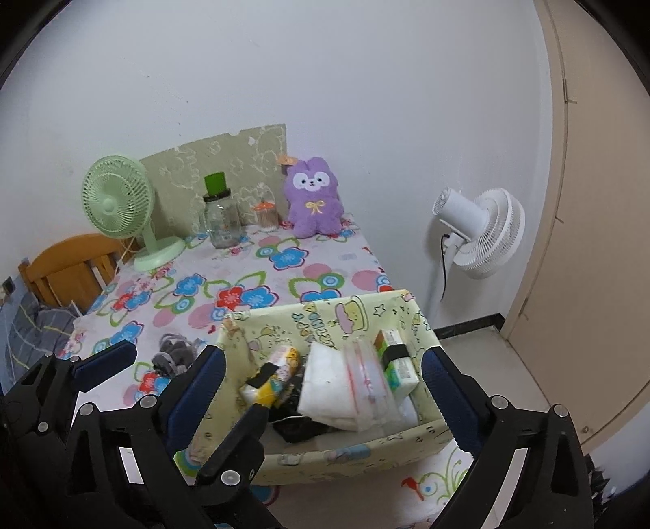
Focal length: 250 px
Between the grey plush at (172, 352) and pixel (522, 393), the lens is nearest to the grey plush at (172, 352).
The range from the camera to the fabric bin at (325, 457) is 4.9 inches.
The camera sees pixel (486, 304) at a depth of 42.6 inches.
